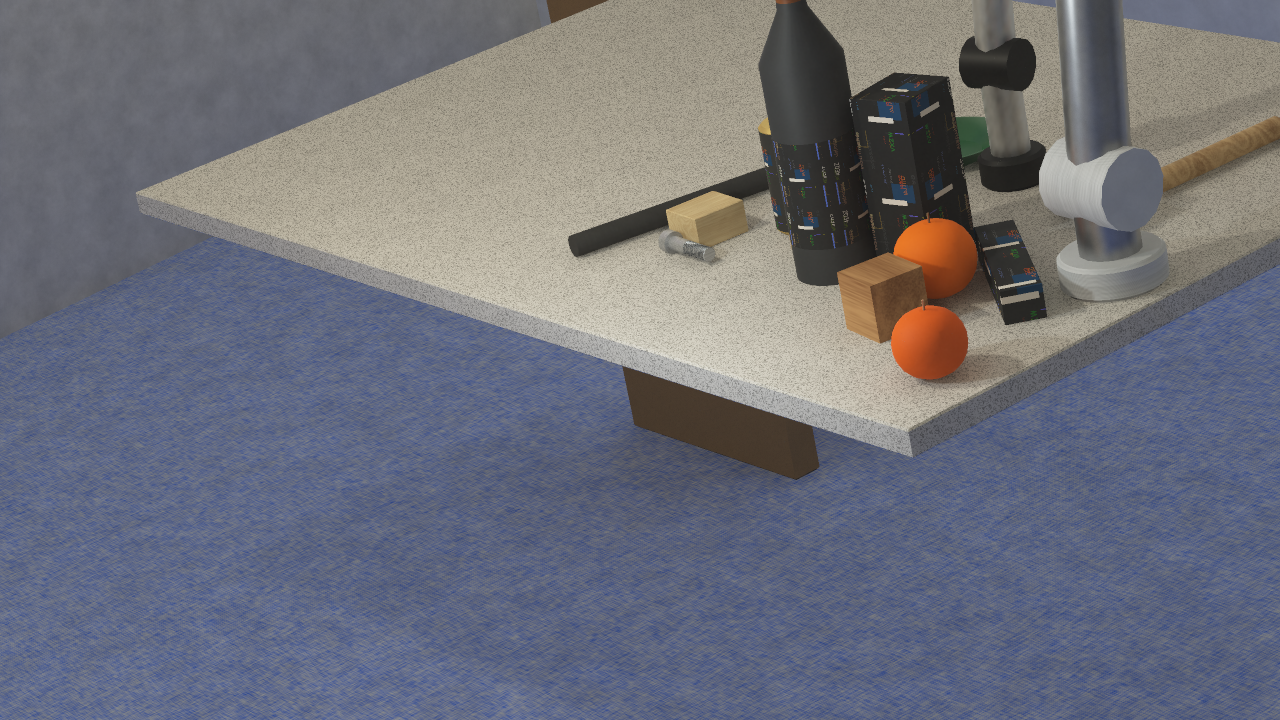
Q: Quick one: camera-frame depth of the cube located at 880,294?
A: Depth: 3.29 meters.
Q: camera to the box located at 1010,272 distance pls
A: Somewhere near 3.31 meters.
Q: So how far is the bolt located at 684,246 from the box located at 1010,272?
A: Straight line: 0.44 meters.
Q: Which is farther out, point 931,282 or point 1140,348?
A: Point 1140,348 is the more distant one.
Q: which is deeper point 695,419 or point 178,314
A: Point 178,314 is deeper.
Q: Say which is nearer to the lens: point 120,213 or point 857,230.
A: It looks like point 857,230 is nearer.
